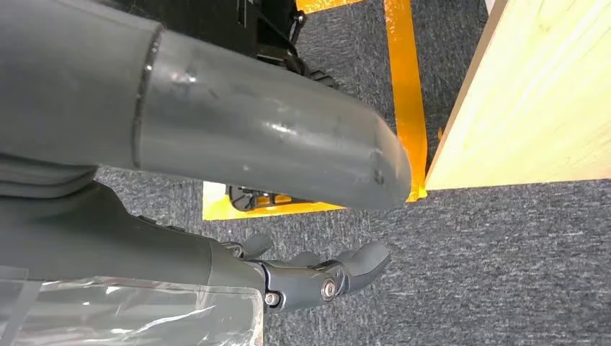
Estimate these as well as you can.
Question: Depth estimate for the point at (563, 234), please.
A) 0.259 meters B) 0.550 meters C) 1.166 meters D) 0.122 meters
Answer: B)

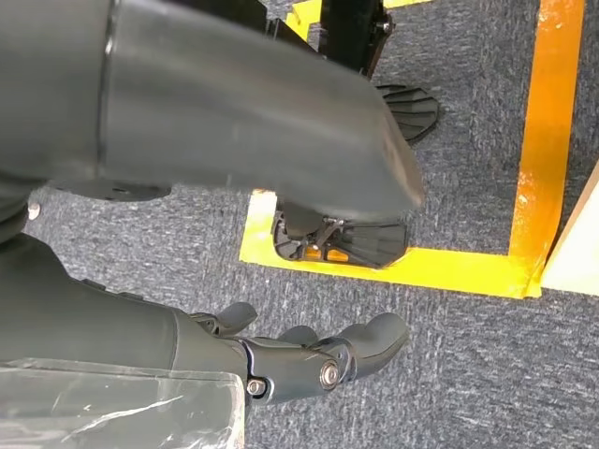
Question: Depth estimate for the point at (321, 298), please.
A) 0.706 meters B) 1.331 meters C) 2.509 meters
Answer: A)

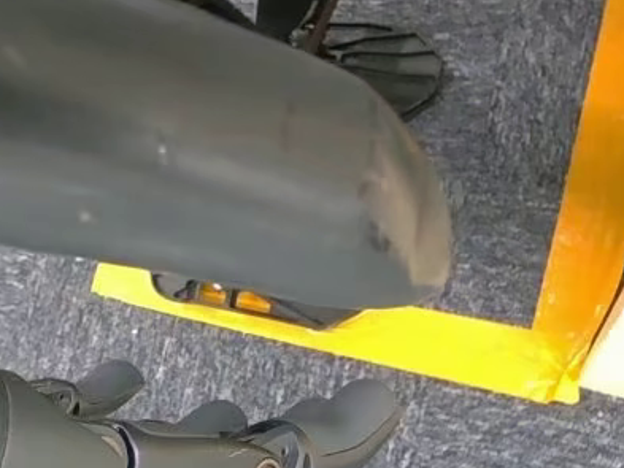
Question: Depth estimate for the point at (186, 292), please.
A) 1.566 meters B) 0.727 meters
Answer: B)

